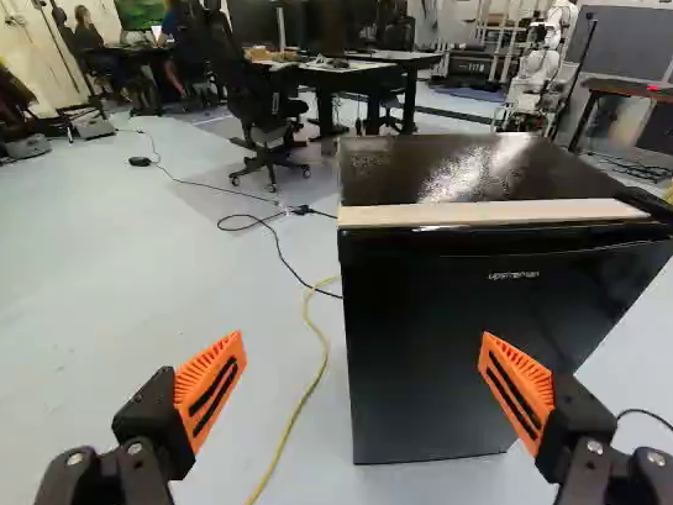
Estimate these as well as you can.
Operator: Is the separation between the surface at (101, 277) and the camera under 1000 mm?
Robot: Nope
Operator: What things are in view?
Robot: Mini fridge, cables, office chairs, desks, people, orange-tipped gripper
Operator: how far the pale strip at (487, 212) from the office chair at (259, 94)
Give it in mm. A rough figure will do.
Robot: 1815 mm
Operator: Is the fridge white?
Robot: No, it's black
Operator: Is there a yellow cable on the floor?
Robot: Yes
Operator: Depth-wise, which is further back, the fridge at (448, 353) or the office chair at (259, 94)?
Robot: The office chair
